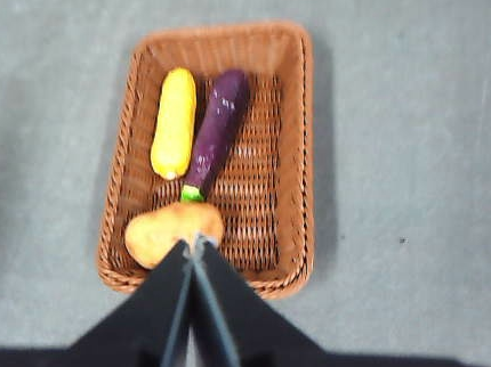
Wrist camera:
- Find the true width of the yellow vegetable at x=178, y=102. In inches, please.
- ~1.5 inches
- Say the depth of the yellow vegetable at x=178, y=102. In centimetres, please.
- ~53.8 centimetres
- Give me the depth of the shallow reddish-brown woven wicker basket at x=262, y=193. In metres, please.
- ~0.519 metres
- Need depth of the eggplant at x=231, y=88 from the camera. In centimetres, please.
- ~52.8 centimetres
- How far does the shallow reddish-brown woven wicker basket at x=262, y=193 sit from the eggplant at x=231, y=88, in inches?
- ~4.4 inches
